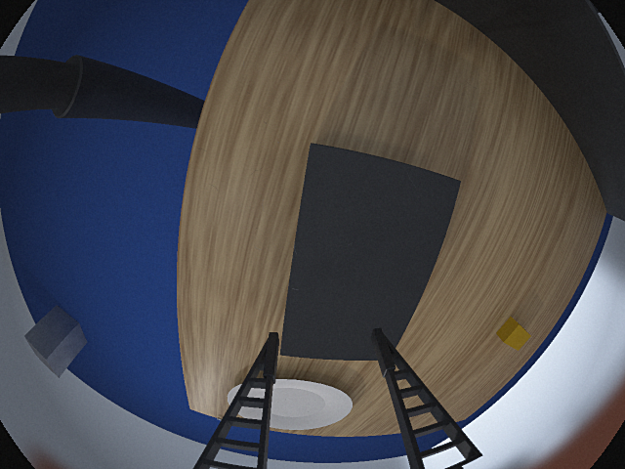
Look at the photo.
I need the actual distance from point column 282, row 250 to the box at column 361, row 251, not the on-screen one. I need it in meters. about 0.089 meters
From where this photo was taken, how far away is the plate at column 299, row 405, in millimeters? about 325 millimeters
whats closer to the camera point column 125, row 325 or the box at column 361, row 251 the box at column 361, row 251
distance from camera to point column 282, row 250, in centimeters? about 22.1 centimeters
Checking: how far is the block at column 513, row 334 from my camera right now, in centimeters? about 26.4 centimeters
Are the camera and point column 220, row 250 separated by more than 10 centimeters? yes
